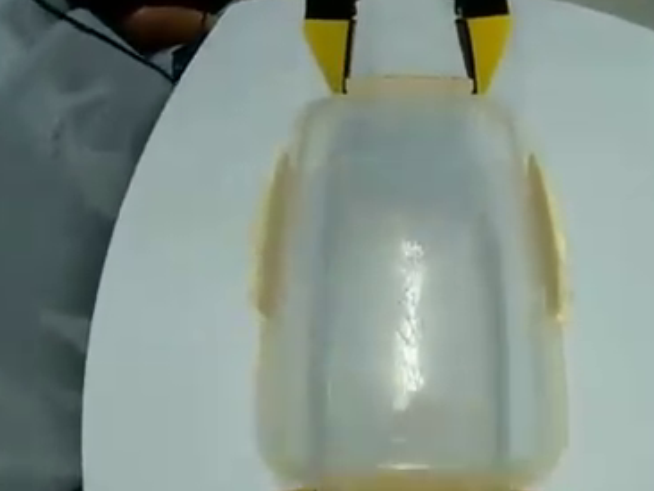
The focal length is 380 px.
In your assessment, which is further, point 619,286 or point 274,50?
point 274,50

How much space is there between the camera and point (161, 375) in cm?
22.1

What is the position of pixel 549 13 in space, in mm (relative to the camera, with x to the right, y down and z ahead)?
(265, -331, 370)

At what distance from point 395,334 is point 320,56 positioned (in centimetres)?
14.1

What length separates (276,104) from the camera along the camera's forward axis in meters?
0.320

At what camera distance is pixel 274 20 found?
1.345 feet

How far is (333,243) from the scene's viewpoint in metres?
0.197

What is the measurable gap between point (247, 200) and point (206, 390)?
0.133 metres

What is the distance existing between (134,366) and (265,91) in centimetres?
25.5

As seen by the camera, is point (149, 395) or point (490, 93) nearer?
point (149, 395)

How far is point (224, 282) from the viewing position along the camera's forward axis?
243mm

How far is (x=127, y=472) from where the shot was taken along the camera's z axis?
0.637ft

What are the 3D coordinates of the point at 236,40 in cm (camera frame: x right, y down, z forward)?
(-11.9, -24.9, 39.9)

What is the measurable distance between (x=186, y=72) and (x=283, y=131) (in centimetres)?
18.9

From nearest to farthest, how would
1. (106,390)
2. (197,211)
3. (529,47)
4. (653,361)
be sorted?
(653,361), (106,390), (197,211), (529,47)

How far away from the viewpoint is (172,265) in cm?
25.8

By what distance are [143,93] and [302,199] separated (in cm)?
28.0

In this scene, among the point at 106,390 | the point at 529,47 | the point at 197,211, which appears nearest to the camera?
the point at 106,390

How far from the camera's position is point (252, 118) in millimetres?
315

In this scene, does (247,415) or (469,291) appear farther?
(247,415)

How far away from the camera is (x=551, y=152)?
0.254m

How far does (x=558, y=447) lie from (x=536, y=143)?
22.6 cm

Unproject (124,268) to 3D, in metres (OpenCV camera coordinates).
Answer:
(-0.161, 0.011, 0.266)
